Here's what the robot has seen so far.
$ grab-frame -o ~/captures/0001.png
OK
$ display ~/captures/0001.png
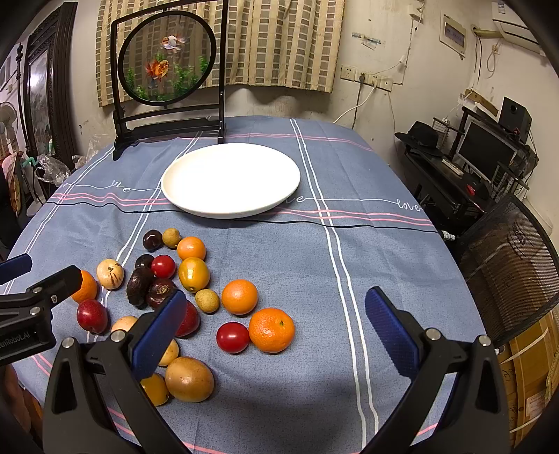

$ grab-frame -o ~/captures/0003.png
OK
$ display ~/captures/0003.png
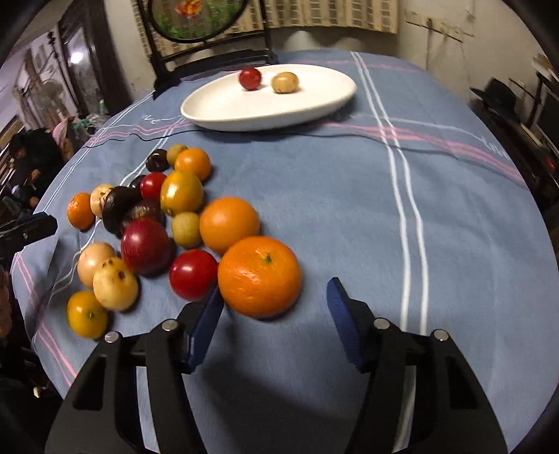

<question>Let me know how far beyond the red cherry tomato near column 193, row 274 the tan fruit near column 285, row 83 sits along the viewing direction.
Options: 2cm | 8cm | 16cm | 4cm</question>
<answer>16cm</answer>
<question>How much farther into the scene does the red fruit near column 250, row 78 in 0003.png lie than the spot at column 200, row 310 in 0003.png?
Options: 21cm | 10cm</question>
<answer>21cm</answer>
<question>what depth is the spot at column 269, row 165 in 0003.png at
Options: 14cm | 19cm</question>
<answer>19cm</answer>
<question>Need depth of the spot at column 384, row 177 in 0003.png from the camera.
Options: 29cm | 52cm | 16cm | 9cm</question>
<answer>16cm</answer>
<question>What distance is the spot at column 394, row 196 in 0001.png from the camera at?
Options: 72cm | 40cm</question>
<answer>40cm</answer>
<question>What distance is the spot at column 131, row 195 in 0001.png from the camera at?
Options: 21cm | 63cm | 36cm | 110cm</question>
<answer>36cm</answer>
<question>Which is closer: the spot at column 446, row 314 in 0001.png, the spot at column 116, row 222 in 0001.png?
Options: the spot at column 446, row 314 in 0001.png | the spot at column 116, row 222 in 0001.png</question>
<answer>the spot at column 446, row 314 in 0001.png</answer>
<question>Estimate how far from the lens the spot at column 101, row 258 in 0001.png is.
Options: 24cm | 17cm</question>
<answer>24cm</answer>
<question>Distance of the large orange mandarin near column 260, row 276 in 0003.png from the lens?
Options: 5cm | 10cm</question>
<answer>10cm</answer>
